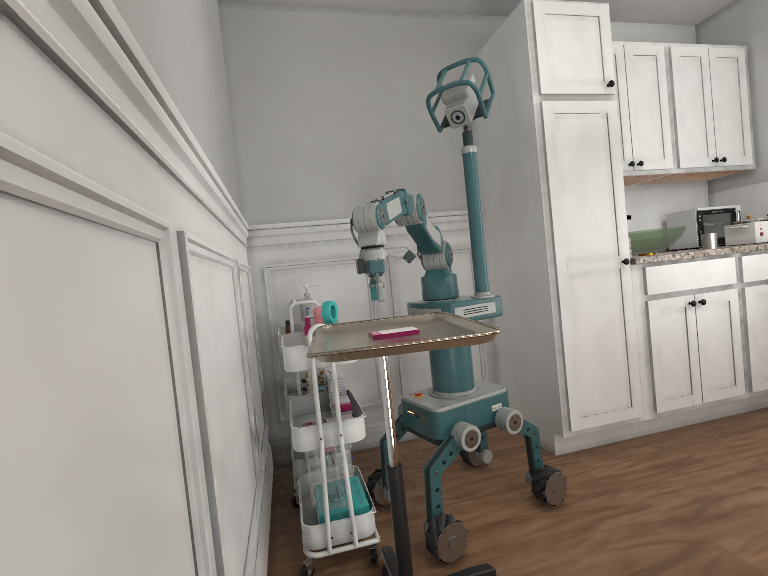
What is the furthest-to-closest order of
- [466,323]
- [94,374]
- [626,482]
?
1. [626,482]
2. [466,323]
3. [94,374]

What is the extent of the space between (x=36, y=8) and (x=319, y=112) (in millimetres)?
2075

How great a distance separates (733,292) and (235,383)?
7.980 ft

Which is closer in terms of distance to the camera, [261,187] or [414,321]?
[414,321]

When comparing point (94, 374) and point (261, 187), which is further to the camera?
point (261, 187)

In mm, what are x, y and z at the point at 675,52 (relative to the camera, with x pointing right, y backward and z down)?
(1693, -2416, -1368)

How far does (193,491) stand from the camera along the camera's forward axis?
0.627m

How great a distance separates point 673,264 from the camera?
80.88 inches

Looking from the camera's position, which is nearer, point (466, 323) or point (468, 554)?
point (466, 323)

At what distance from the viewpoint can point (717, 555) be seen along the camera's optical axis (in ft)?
4.172

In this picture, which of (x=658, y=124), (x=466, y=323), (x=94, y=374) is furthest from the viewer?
(x=658, y=124)

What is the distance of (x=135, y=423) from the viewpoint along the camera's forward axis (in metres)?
0.455

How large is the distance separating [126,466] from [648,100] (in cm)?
293.1

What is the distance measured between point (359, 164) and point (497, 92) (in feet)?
2.673

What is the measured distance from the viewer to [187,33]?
3.611ft

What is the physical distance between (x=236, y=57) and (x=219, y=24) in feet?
0.525

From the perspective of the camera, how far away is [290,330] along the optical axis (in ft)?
6.392

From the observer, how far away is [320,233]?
2.265 m

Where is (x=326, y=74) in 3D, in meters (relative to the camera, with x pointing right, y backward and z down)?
(-0.315, -2.277, -1.169)

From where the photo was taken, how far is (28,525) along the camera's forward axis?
26.5 cm

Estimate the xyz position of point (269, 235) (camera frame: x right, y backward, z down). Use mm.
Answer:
(-604, -2195, -277)

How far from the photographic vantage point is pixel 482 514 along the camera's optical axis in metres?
1.603

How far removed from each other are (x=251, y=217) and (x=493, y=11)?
73.49 inches
